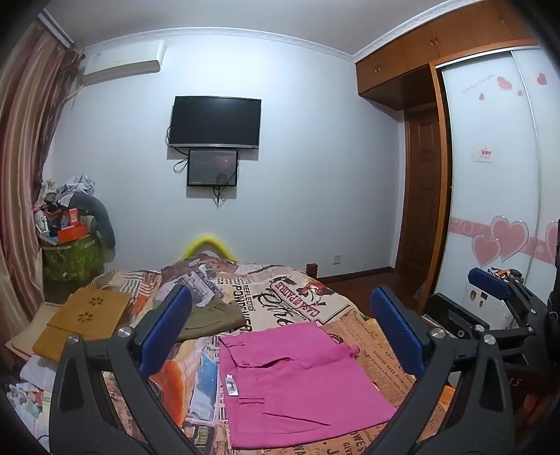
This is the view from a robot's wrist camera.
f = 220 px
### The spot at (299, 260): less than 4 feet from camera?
no

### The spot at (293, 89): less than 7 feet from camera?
yes

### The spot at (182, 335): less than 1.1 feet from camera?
no

